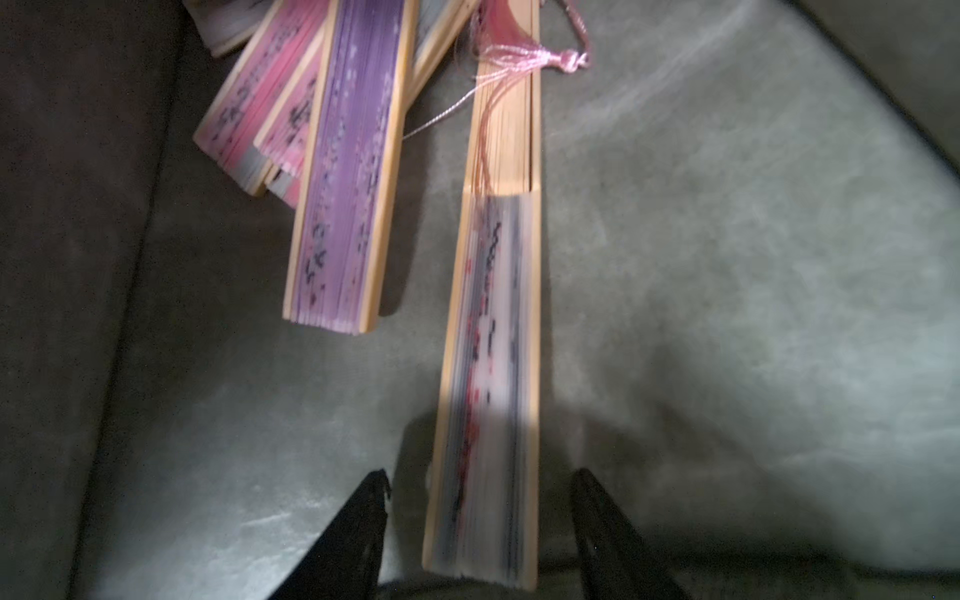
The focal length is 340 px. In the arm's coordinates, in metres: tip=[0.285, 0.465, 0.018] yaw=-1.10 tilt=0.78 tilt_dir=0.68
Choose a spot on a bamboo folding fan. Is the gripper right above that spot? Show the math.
Bamboo folding fan: pixel (488, 363)
Spot straight below the gripper: (479, 489)
Gap right in the picture ~ 0.003 m
Gap up in the picture ~ 0.033 m
Picture right, in the arm's axes = (cos(yaw), sin(yaw)) = (cos(-1.10), sin(-1.10)) = (0.454, -0.891)
Picture up, in the arm's axes = (-sin(yaw), cos(yaw)) = (0.891, 0.454)
Move = gap right * picture right + gap up * picture up = 0.003 * (0.454, -0.891) + 0.033 * (0.891, 0.454) = (0.031, 0.012) m
New position = tip + move = (0.285, 0.465) + (0.031, 0.012) = (0.316, 0.477) m
Distance to move = sqrt(0.031**2 + 0.012**2) = 0.033 m
Lined up (within 0.02 m)? 0.033 >= 0.02, so no
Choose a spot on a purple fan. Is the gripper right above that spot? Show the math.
Purple fan: pixel (343, 181)
Spot straight below the gripper: (479, 489)
Gap right in the picture ~ -0.037 m
Gap up in the picture ~ 0.082 m
Picture right, in the arm's axes = (cos(yaw), sin(yaw)) = (cos(-1.10), sin(-1.10)) = (0.454, -0.891)
Picture up, in the arm's axes = (-sin(yaw), cos(yaw)) = (0.891, 0.454)
Move = gap right * picture right + gap up * picture up = -0.037 * (0.454, -0.891) + 0.082 * (0.891, 0.454) = (0.056, 0.070) m
New position = tip + move = (0.285, 0.465) + (0.056, 0.070) = (0.341, 0.535) m
Distance to move = sqrt(0.056**2 + 0.070**2) = 0.090 m
Lined up (within 0.02 m)? 0.090 >= 0.02, so no
